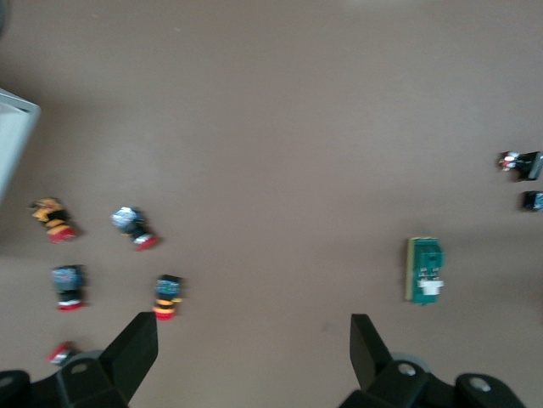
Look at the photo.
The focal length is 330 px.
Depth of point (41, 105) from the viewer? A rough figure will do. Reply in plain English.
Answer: That's 56 cm.
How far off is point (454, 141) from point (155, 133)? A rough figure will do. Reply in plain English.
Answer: Somewhere around 54 cm.
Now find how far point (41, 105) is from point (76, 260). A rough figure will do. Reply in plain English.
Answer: approx 28 cm
